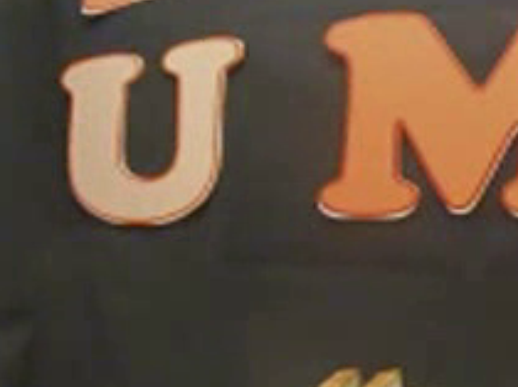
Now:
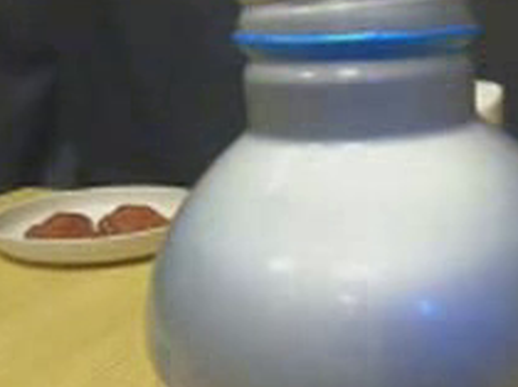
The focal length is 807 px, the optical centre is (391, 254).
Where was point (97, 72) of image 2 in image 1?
[74, 333]
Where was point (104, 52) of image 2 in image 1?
[82, 315]
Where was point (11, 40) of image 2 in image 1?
out of view
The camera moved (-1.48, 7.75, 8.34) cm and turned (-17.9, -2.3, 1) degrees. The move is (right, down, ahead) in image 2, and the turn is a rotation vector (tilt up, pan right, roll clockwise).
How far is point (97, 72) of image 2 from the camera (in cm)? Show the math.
In image 1: (74, 333)
Lens distortion: too large to triangulate
Estimated depth ~ 104.6 cm
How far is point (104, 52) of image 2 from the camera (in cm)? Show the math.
In image 1: (82, 315)
Lens distortion: too large to triangulate
Estimated depth ~ 103.2 cm
